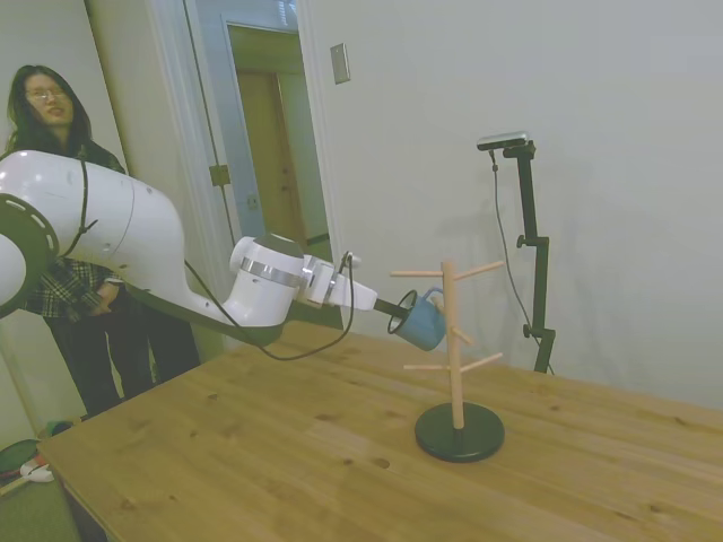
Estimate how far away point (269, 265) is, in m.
0.673
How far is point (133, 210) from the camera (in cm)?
49.1
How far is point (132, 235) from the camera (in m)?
0.494
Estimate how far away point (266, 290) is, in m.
0.674
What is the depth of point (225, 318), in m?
0.642
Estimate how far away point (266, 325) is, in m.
0.681
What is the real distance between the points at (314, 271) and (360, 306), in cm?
11.0
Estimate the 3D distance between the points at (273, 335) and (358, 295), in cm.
14.9
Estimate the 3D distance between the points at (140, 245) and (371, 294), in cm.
35.2
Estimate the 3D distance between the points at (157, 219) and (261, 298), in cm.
20.7
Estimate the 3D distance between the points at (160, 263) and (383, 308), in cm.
39.9
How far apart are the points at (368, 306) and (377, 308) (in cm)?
8.0
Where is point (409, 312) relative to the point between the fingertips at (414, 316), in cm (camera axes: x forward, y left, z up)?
-1.0, 1.0, 0.9
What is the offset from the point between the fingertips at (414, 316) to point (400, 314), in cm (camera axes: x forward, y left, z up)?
-1.4, 2.7, 0.6
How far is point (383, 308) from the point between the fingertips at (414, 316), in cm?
6.5
